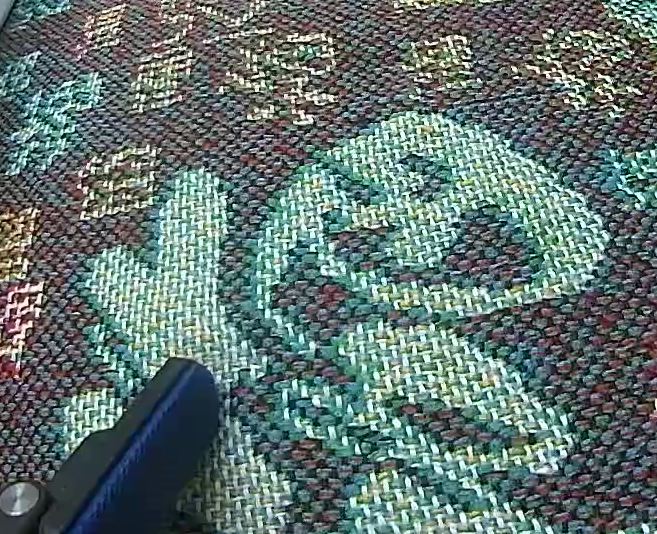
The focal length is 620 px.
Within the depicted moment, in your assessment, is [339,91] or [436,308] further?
[339,91]

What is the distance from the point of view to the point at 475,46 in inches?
5.97

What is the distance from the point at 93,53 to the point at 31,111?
27 mm

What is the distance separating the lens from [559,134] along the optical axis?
0.133 m

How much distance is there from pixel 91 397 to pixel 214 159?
0.208ft

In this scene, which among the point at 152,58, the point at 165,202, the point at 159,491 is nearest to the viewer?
the point at 159,491

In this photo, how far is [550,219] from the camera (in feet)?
0.402

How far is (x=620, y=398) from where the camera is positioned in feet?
0.335

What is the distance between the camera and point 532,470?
10.0 centimetres

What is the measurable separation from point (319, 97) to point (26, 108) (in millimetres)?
98

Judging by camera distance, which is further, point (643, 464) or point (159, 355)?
point (159, 355)

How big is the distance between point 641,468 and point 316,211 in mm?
84

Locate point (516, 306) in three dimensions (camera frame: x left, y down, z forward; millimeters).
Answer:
(-36, 8, 115)

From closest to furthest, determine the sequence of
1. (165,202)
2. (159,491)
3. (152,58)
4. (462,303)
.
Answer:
1. (159,491)
2. (462,303)
3. (165,202)
4. (152,58)

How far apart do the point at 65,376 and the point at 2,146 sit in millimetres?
83

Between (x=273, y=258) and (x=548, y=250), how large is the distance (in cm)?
5.7

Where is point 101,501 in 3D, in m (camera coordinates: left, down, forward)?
(0.033, 0.032, 0.077)

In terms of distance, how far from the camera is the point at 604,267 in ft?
0.378

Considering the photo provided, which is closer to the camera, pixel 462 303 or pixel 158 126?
pixel 462 303

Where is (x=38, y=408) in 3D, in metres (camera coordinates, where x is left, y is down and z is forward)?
(0.066, 0.032, 0.124)

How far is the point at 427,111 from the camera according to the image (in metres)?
0.144

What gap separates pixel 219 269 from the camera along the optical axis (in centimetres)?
13.2

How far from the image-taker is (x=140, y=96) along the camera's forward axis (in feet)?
0.547
